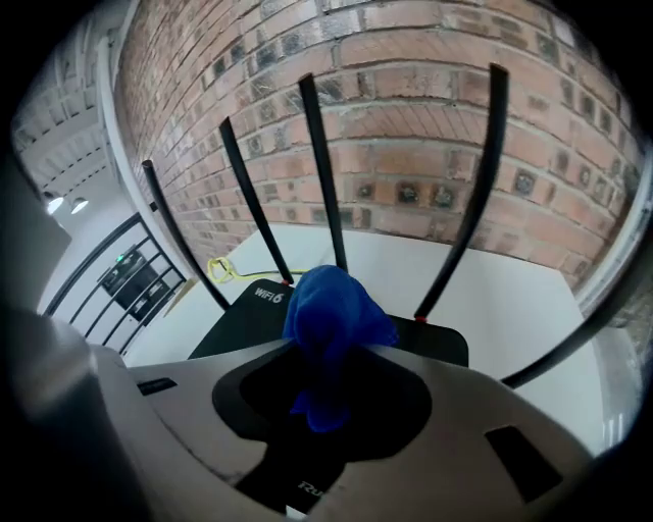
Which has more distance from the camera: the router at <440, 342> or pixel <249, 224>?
pixel <249, 224>
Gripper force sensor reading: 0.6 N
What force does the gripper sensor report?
The gripper sensor reports a force of 0.6 N.
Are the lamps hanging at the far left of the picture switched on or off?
Switched on
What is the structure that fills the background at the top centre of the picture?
A brick wall
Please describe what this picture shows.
A gripper is positioned at a white table beside a brick wall, with a blue cloth in front of a black router that has several antennas.
